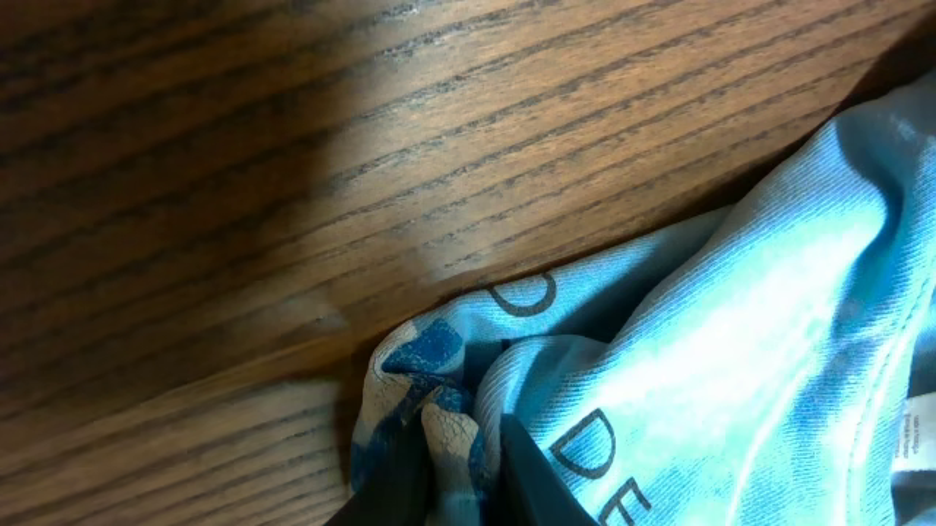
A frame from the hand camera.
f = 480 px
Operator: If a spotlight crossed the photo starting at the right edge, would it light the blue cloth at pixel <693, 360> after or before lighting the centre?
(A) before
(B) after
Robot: A
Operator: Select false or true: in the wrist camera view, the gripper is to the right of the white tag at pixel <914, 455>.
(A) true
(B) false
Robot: B
